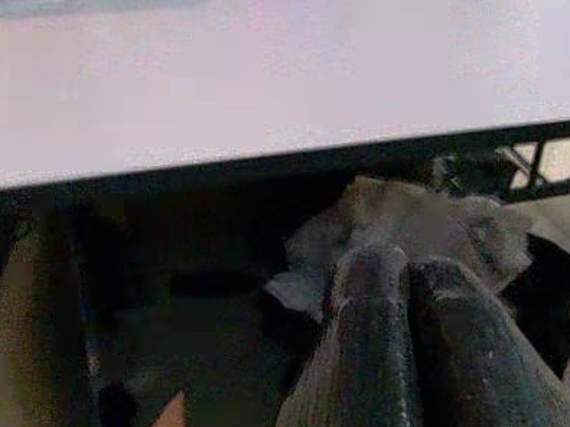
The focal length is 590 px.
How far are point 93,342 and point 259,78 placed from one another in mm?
784

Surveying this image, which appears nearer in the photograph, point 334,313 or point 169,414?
point 334,313

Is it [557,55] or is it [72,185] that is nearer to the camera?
[72,185]

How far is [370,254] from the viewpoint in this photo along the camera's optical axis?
0.291ft

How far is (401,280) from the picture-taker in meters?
0.077

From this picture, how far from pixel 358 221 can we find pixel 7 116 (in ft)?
1.868

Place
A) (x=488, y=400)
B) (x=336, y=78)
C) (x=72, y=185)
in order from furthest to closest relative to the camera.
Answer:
(x=336, y=78) → (x=72, y=185) → (x=488, y=400)

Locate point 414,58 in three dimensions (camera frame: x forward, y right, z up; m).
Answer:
(0.424, 0.095, 0.113)

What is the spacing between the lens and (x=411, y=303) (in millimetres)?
78

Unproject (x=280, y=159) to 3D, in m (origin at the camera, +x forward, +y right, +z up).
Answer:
(0.327, -0.002, 0.030)

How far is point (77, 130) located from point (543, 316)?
30.27 inches

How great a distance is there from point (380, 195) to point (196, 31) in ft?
1.545

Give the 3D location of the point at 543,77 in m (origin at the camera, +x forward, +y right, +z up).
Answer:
(0.388, 0.177, 0.094)

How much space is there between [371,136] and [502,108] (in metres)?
0.092

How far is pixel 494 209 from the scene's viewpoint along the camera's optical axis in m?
0.910

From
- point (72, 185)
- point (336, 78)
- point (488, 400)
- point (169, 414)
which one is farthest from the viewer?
point (169, 414)

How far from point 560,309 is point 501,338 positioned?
92.9 centimetres

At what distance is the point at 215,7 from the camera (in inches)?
21.83

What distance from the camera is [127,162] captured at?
322 mm

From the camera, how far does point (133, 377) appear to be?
40.21 inches

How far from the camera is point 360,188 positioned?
926 millimetres

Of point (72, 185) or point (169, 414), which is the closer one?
point (72, 185)

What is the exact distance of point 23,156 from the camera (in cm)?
33.7
